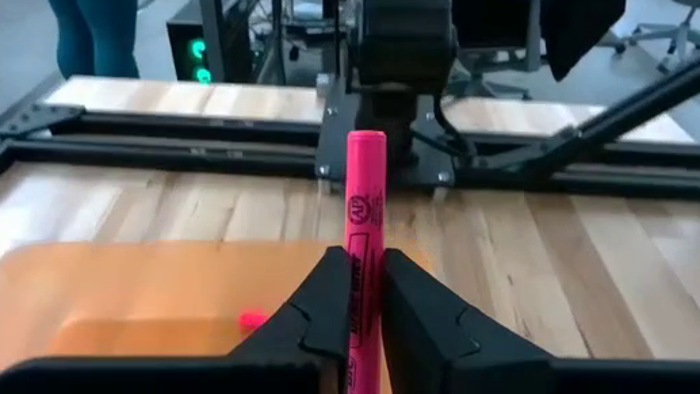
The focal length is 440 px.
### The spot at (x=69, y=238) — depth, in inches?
Estimated at 13.5 in.

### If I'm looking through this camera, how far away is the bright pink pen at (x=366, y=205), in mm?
Looks like 97 mm.

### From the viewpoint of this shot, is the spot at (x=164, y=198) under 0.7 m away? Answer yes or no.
Yes.

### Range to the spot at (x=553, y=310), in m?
Around 0.317 m.

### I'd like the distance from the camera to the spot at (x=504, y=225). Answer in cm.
Around 38.3 cm.

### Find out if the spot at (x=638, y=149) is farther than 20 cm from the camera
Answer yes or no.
Yes.

